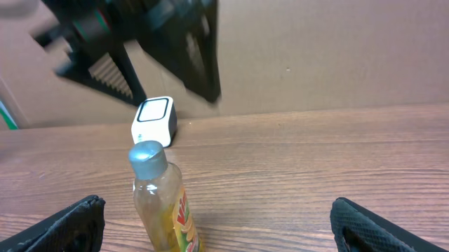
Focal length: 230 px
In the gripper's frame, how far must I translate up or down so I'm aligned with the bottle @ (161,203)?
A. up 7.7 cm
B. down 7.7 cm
B
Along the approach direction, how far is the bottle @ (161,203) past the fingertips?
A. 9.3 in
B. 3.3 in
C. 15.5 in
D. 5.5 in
B
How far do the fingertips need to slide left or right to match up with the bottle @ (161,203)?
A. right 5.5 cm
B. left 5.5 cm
B
